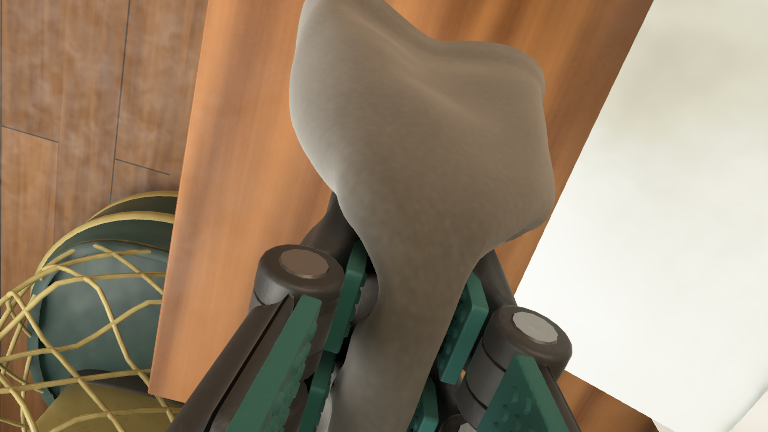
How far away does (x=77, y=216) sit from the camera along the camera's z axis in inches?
45.44

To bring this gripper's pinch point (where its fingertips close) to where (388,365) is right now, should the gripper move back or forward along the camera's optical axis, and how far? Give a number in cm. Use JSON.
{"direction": "back", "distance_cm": 3.9}

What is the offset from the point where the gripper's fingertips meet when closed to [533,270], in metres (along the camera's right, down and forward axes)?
(0.092, 0.008, 0.182)

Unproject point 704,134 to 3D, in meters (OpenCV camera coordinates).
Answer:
(0.161, -0.041, 0.255)

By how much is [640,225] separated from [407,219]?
231 mm

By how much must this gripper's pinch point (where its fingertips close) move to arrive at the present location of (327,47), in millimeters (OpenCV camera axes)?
(-18, -78, 24)

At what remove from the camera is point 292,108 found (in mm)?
152

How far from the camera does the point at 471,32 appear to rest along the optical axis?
296mm

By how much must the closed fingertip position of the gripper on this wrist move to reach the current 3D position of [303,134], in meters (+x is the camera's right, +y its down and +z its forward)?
(-0.022, -0.047, 0.001)

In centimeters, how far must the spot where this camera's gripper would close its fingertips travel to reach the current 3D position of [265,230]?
23.3

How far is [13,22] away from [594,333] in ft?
3.875

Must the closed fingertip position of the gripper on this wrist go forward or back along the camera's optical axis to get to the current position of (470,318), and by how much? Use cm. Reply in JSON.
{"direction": "back", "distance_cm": 3.3}

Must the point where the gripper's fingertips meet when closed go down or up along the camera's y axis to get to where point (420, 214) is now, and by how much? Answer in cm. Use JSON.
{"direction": "up", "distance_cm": 2.6}

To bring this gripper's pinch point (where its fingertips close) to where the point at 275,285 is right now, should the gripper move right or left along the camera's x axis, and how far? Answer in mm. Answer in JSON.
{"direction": "left", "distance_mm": 19}

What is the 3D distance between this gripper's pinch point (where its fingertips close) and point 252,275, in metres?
0.251

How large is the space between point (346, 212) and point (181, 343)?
33.9 centimetres

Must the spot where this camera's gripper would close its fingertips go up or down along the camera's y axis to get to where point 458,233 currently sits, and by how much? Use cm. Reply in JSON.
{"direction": "up", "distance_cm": 2.2}

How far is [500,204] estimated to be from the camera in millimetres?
110

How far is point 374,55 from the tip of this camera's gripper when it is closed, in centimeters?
7.4

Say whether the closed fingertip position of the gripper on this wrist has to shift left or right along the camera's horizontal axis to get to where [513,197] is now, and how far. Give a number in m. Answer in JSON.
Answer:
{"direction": "right", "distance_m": 0.028}
